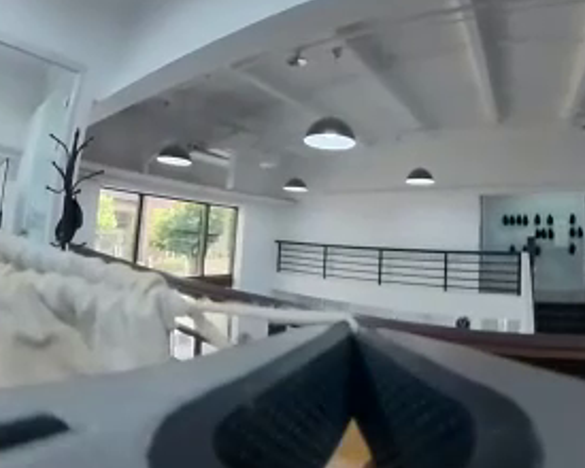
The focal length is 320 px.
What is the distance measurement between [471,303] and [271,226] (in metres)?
5.125

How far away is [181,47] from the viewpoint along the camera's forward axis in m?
1.572

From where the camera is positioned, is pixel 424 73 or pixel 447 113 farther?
pixel 447 113

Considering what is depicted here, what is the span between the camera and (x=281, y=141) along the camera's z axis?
687.7 centimetres

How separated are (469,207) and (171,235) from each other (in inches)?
252.30

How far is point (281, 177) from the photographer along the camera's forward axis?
7563 millimetres

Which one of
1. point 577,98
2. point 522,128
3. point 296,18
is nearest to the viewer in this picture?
point 296,18

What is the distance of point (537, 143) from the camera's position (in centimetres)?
502.9

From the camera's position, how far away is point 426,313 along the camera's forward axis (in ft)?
21.019

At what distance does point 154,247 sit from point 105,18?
5248mm

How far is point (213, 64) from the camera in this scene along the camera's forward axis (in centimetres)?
160.0

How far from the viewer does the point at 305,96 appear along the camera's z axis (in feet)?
16.229

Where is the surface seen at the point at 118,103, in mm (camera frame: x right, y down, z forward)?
(-1397, -957, 2299)

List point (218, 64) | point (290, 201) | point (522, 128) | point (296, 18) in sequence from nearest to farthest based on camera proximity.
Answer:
point (296, 18)
point (218, 64)
point (522, 128)
point (290, 201)

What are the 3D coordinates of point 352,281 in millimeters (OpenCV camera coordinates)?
(1347, 1132, 7407)

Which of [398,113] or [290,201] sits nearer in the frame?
[398,113]

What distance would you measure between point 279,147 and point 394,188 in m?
2.730

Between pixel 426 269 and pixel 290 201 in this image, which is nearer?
pixel 426 269

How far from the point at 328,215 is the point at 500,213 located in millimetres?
4092

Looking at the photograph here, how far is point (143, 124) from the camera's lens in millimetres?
5191

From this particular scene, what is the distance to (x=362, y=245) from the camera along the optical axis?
23.983 ft

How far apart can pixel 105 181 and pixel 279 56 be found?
3579 mm

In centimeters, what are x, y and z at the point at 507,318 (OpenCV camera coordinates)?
(412.1, 183.2, 546.1)
